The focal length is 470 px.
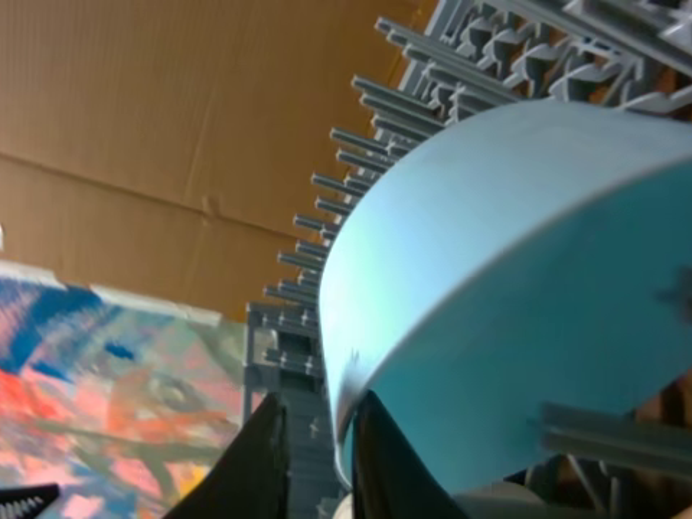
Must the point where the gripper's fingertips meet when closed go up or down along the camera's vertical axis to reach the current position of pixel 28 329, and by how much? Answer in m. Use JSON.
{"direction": "down", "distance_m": 0.098}

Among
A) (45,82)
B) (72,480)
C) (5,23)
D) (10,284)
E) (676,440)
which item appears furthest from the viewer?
(72,480)

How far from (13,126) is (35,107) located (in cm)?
4.6

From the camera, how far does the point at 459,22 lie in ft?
1.589

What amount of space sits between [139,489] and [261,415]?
1361mm

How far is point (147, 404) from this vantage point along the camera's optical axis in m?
1.000

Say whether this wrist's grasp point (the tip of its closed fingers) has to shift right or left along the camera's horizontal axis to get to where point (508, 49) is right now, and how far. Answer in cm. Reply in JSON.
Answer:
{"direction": "right", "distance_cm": 13.7}

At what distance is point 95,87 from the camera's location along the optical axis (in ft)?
1.992

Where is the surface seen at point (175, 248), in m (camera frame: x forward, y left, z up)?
(0.770, 0.288, 0.018)

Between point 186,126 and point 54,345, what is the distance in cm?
53.8

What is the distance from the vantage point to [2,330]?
83.5 centimetres

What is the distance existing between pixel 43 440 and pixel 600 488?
1.204m

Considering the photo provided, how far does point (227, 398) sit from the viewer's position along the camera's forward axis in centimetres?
101.1

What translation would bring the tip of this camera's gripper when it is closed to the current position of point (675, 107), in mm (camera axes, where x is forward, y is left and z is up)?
(129, -158, 104)

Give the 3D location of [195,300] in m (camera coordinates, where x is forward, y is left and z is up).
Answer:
(0.839, 0.276, -0.075)

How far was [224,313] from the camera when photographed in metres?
0.866

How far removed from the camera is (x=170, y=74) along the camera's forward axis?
0.611m

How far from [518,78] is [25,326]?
91.1 cm

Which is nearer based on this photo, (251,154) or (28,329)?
(251,154)

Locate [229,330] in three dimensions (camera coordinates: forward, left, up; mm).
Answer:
(893, 225, -138)

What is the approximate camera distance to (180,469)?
1.156 meters

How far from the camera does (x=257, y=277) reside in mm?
824

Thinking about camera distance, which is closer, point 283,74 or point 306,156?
point 283,74

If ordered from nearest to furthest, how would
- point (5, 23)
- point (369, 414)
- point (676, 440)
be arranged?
1. point (369, 414)
2. point (676, 440)
3. point (5, 23)

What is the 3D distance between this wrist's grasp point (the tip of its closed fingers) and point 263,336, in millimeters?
492

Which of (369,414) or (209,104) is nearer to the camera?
(369,414)

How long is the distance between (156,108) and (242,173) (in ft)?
0.498
